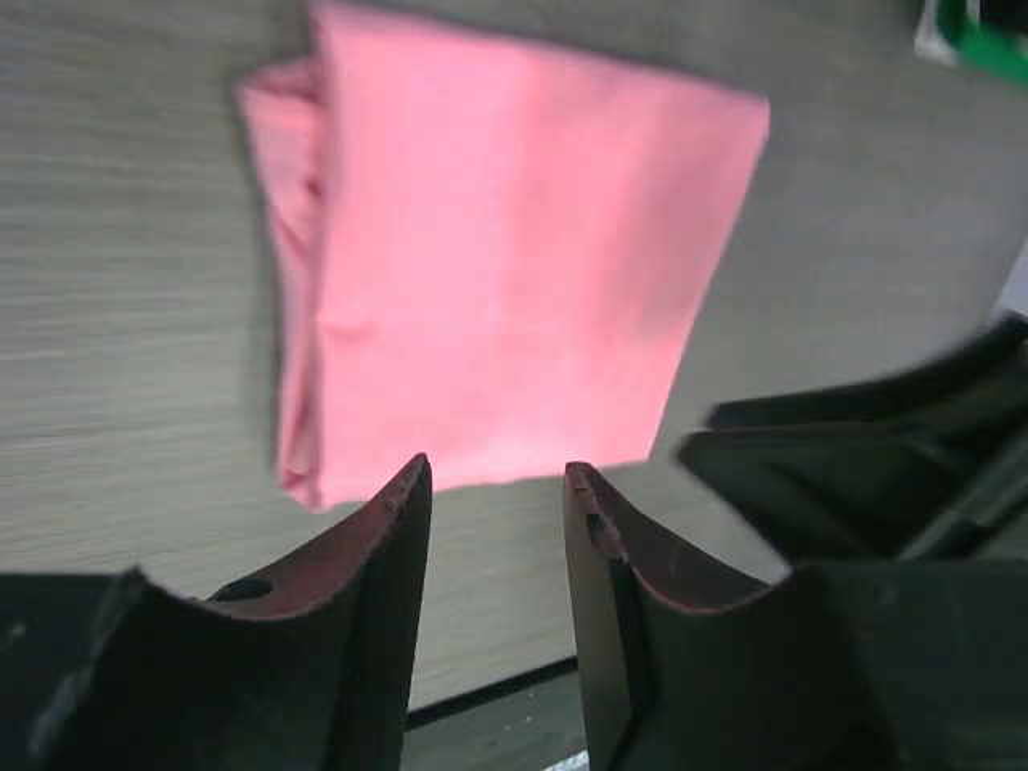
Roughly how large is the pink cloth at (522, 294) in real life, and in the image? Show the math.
Real size ≈ 22.2 cm
Edge pixels: (497, 35), (540, 475)
Size in the image = √((540 − 497)² + (475 − 35)²) = 442 px
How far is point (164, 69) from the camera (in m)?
0.21
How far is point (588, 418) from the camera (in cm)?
36.9
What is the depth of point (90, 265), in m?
0.22
